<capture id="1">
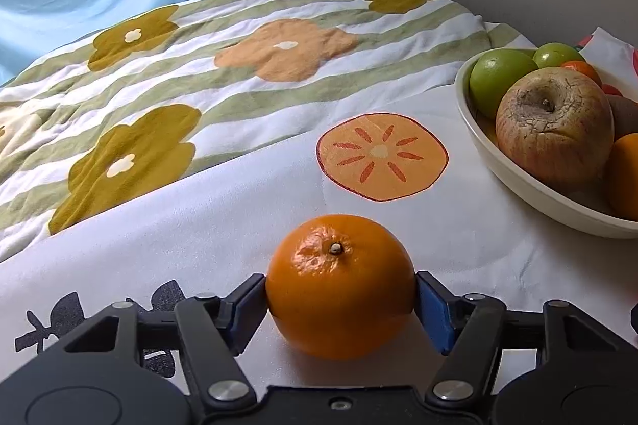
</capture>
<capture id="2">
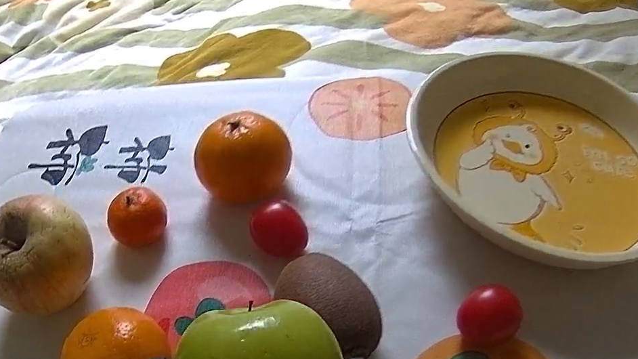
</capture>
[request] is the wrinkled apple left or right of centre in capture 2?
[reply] left
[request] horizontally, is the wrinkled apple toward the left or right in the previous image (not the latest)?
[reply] right
